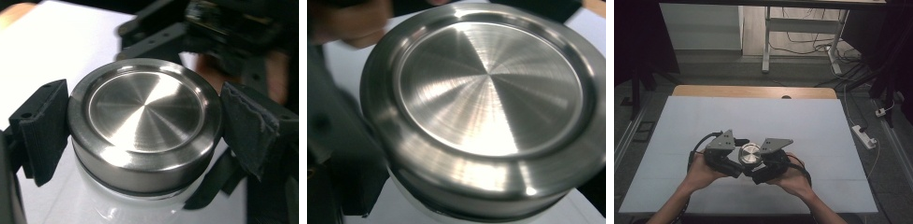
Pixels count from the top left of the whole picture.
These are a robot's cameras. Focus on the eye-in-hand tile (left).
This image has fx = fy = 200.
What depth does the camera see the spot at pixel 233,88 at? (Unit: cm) 9.1cm.
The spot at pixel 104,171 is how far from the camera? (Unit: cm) 7.9cm.
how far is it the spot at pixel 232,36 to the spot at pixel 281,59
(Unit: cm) 3.3cm.
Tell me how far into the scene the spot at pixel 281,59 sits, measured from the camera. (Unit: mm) 116mm.
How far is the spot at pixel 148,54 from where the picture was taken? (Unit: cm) 12.9cm.
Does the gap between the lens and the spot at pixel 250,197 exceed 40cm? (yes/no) No.
